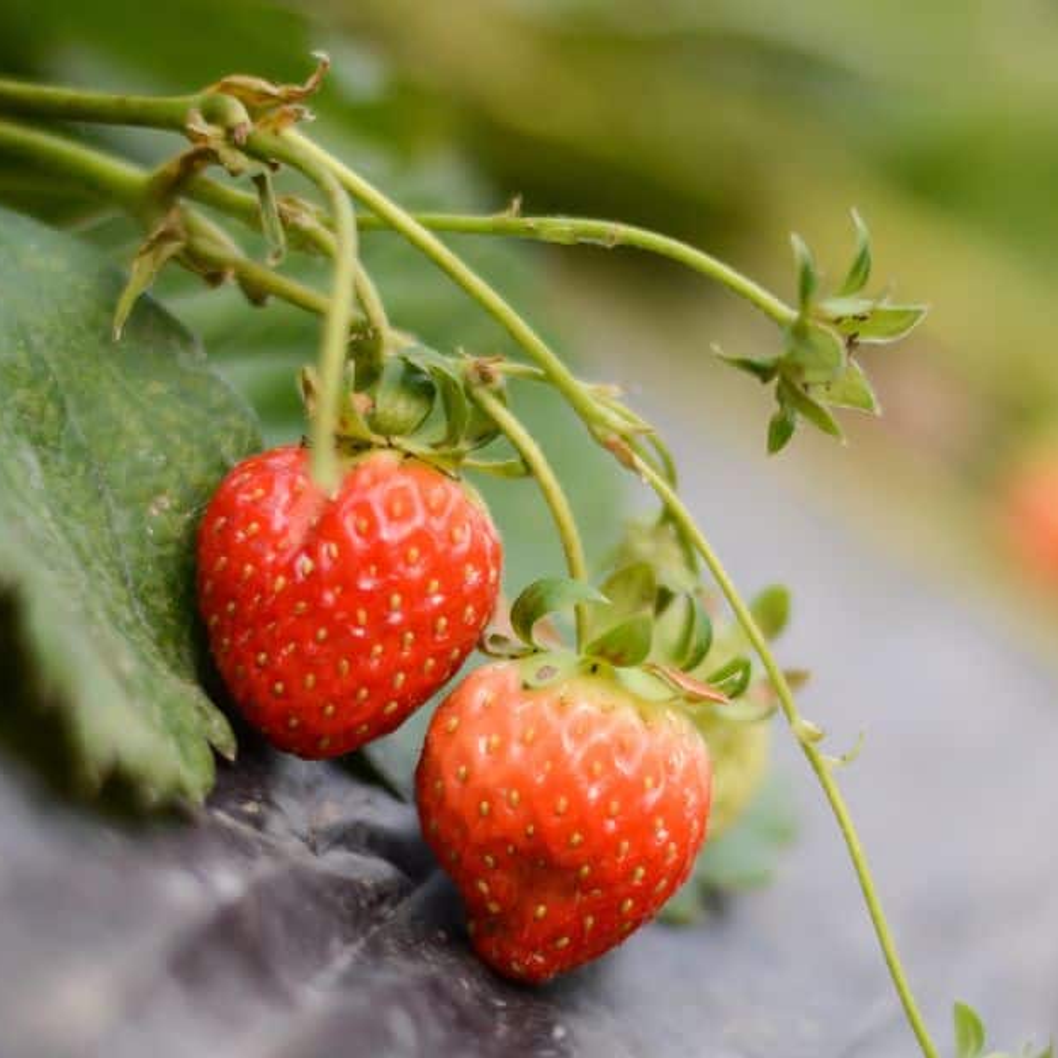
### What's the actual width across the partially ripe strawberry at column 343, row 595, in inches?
roughly 1.2 in

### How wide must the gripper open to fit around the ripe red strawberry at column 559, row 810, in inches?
roughly 1.2 in

